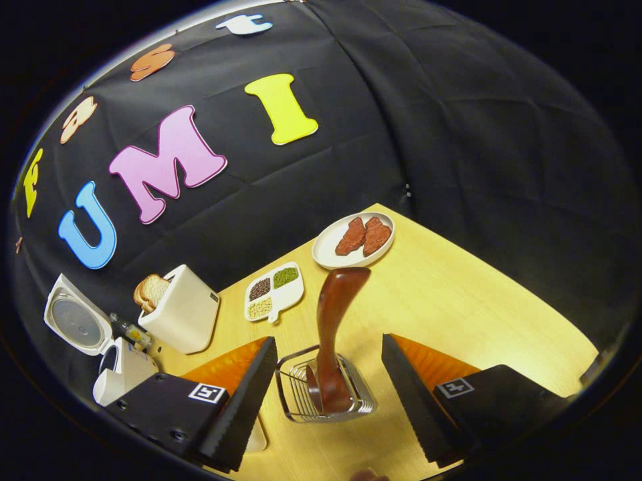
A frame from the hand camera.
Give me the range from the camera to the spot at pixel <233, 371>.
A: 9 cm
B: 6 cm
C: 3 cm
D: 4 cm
A: 9 cm
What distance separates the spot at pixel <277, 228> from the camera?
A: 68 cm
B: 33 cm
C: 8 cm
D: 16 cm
A: 68 cm
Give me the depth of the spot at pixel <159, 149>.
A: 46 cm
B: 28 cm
A: 46 cm
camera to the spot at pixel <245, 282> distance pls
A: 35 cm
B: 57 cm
B: 57 cm
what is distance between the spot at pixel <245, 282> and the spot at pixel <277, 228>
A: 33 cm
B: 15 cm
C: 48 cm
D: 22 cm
D: 22 cm
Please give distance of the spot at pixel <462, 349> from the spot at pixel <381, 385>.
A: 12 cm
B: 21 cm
A: 12 cm
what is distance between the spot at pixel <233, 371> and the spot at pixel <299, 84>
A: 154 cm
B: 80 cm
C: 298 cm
B: 80 cm
